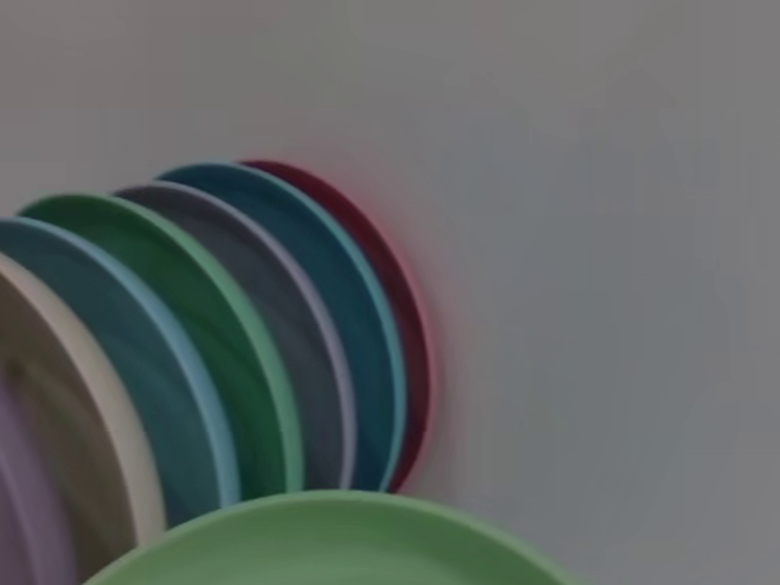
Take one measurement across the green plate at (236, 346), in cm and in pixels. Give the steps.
Physical span ≈ 13.4 cm
Edges: (87, 196), (302, 471)
Apparent span = sqrt((302 - 87)^2 + (471 - 196)^2) = 349 px
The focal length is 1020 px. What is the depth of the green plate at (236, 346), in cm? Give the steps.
Depth = focal length * physical span / apparent span = 1020 * 13.4 / 349 = 39.2 cm
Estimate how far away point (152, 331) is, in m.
0.352
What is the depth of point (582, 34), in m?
0.407
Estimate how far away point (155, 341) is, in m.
0.352
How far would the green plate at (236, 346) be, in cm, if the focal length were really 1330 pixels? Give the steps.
Depth = focal length * physical span / apparent span = 1330 * 13.4 / 349 = 51.1 cm
